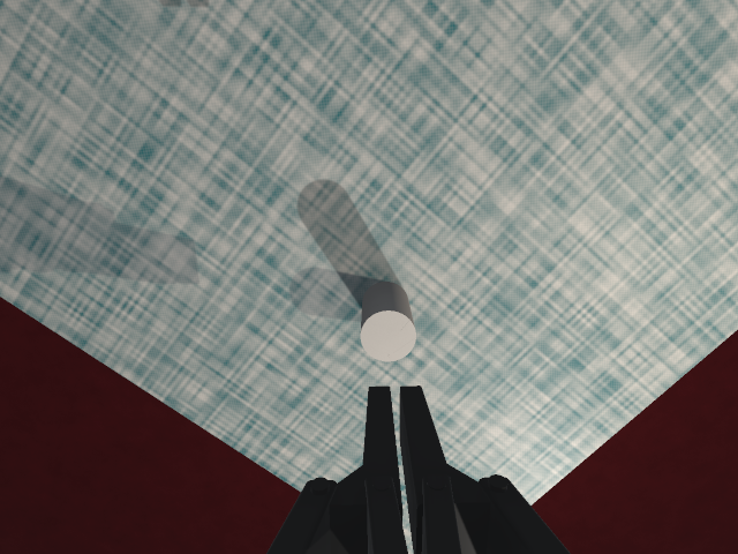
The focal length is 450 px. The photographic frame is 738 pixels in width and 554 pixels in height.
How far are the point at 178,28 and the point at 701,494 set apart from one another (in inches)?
64.93

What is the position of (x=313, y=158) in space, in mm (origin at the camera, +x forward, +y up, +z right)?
(250, 66, -31)

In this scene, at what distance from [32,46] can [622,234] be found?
0.34 meters

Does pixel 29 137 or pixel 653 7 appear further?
pixel 29 137

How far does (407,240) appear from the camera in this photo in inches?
10.37

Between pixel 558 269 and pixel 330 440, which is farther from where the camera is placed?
pixel 330 440

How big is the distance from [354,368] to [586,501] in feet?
4.29

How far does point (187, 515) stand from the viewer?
129.8 centimetres

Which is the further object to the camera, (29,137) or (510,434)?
(510,434)

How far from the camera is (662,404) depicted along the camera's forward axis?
1.18m

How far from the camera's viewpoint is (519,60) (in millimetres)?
234

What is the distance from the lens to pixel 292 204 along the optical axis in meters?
0.26

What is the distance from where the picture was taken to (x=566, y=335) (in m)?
0.28

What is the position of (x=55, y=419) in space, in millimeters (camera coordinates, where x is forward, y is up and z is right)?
(1203, -384, -845)

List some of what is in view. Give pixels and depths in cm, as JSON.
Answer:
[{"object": "cylinder", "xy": [386, 322], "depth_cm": 22.8}]

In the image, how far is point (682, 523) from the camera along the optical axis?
4.257ft

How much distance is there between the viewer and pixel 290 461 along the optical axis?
12.24 inches

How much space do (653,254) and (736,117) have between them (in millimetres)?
83
